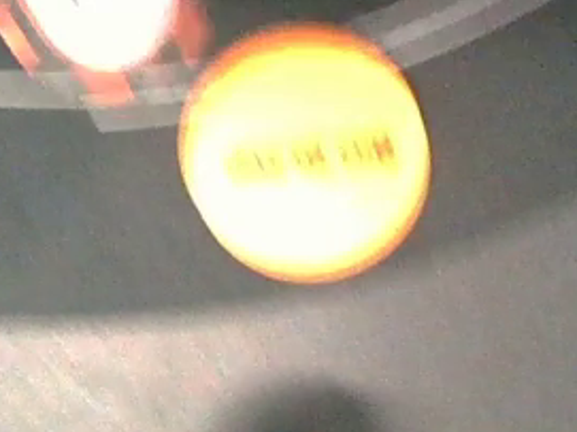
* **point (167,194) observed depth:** 17.2 centimeters
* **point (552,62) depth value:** 17.2 centimeters
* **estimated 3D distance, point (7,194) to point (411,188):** 8.3 centimeters
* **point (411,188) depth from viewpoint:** 17.3 centimeters
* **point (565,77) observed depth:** 17.3 centimeters
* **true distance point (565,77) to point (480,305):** 5.3 centimeters
